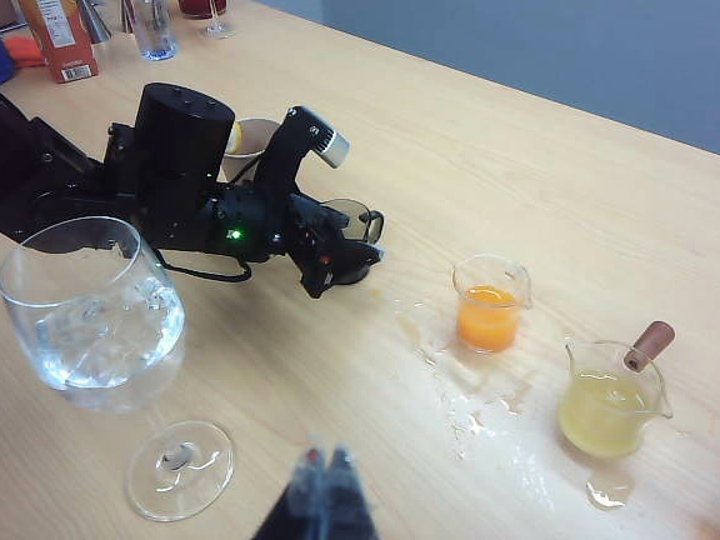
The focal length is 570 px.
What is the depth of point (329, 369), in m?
0.46
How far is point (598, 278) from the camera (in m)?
0.53
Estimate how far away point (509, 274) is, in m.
0.47
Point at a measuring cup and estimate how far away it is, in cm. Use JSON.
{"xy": [609, 401], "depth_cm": 40.9}
